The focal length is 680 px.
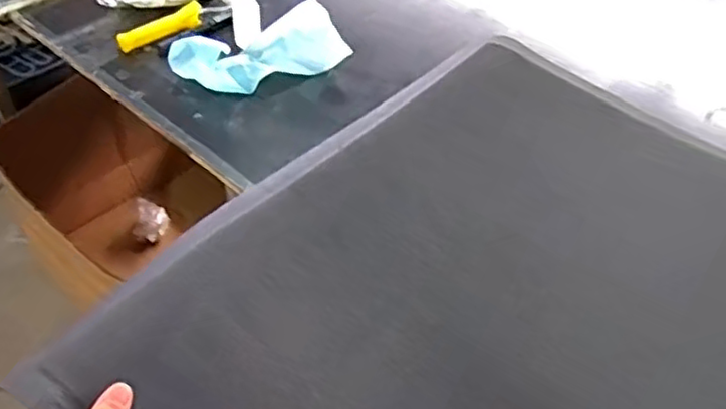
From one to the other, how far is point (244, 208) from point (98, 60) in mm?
465

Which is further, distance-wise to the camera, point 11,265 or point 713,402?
point 11,265

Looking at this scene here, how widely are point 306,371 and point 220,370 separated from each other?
0.257ft

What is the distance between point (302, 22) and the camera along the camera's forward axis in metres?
0.970

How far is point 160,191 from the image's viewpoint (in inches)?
75.87

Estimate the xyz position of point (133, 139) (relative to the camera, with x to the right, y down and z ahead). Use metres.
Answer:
(-0.665, -0.188, 1.920)

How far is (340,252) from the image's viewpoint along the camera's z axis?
68.9 cm

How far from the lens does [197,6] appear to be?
102.2 cm

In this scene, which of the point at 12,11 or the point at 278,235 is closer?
the point at 278,235

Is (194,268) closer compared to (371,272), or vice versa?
(194,268)

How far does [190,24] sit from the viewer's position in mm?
1013

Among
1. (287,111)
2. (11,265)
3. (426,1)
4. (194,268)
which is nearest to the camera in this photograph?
(194,268)

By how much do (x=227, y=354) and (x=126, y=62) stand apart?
0.576 meters

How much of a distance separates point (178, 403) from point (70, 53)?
0.661m

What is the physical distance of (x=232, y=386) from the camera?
0.563 metres

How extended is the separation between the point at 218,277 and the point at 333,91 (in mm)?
448

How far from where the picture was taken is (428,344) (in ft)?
2.136

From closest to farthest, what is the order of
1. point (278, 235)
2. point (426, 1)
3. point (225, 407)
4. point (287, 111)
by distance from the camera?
point (225, 407) → point (278, 235) → point (287, 111) → point (426, 1)

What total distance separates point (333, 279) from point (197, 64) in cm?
41.3

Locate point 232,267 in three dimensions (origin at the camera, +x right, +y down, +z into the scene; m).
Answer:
(-0.122, 0.059, 0.628)

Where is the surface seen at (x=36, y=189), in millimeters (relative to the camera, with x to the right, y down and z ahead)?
(-902, -42, 1811)

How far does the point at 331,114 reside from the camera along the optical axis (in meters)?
0.977

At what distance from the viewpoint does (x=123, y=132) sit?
188.9cm
